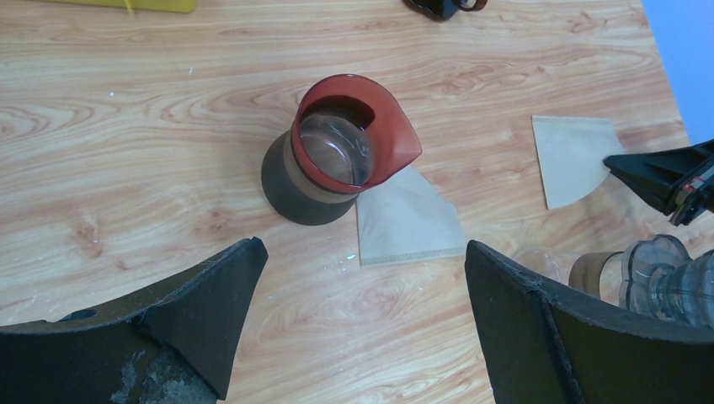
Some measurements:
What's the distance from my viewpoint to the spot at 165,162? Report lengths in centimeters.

Approx. 30.0 centimeters.

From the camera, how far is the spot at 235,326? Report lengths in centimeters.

Approx. 12.3 centimeters.

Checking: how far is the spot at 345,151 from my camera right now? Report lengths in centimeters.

Approx. 29.5 centimeters.

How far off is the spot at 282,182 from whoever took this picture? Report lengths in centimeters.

Approx. 28.5 centimeters.

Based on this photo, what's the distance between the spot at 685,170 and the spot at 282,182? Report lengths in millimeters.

Approx. 429 millimeters.

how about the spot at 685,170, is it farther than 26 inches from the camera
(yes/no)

No.

